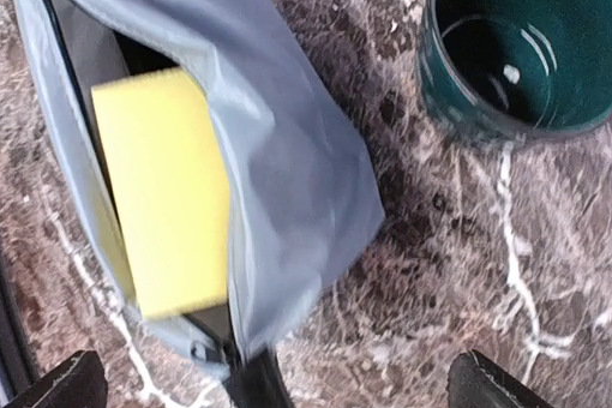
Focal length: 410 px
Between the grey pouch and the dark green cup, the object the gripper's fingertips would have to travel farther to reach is the dark green cup.
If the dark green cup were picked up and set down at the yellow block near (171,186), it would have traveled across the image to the left.
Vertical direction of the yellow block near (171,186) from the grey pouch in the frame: down
